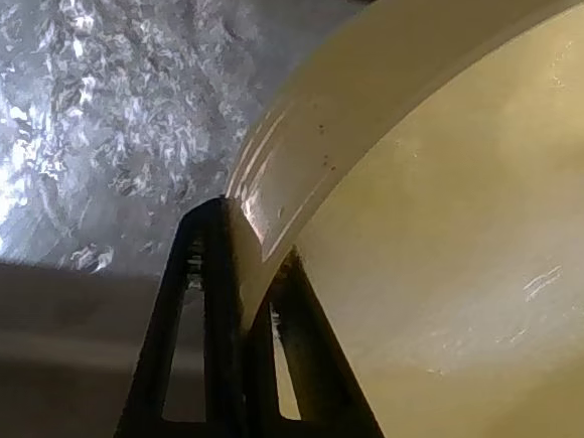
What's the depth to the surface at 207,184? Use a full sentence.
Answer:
Along the camera's viewing axis, the surface at 207,184 is 334 mm out.
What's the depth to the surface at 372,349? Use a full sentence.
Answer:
Along the camera's viewing axis, the surface at 372,349 is 187 mm out.
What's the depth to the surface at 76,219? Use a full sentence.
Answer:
Along the camera's viewing axis, the surface at 76,219 is 314 mm out.
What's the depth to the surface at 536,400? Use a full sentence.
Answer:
Along the camera's viewing axis, the surface at 536,400 is 185 mm out.
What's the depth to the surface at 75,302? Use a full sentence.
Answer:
Along the camera's viewing axis, the surface at 75,302 is 325 mm out.
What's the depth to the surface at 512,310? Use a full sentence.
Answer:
Along the camera's viewing axis, the surface at 512,310 is 191 mm out.
